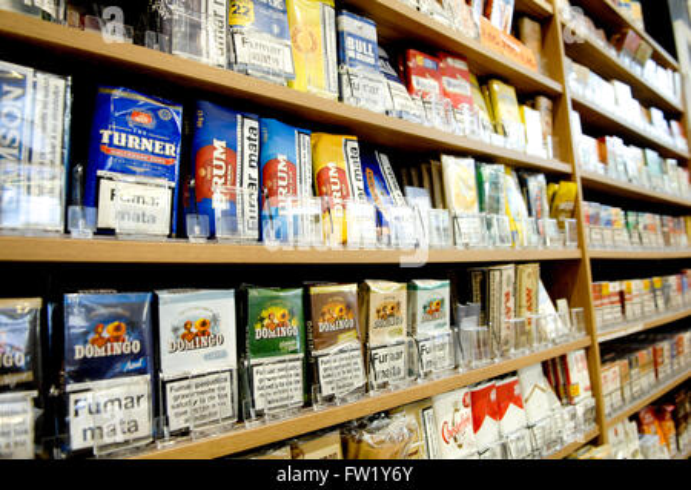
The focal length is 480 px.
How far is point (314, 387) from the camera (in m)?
0.544
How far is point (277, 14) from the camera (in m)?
0.580
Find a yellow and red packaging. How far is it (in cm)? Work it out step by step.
Pixel: (337, 180)
Edge pixels: (335, 135), (338, 243)
Size in pixels = √((338 - 335)² + (243 - 135)²) = 108 px
True size ≈ 14.0 cm
Depth = focal length · true size / size in pixels = 480 · 14.0 / 108 = 62.2 cm
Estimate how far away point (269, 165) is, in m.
0.569
